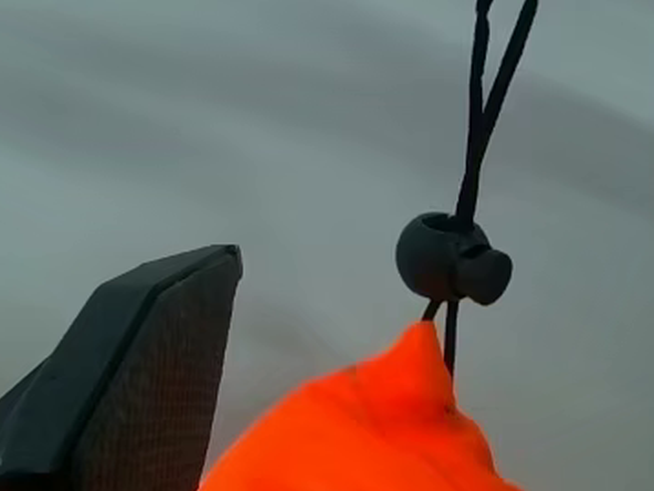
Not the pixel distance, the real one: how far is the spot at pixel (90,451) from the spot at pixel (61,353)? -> Around 1 cm
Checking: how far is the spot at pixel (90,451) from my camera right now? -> Around 6 cm
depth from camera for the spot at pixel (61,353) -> Around 7 cm
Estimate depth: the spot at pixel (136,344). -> Around 7 cm
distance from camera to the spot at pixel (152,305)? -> Around 8 cm
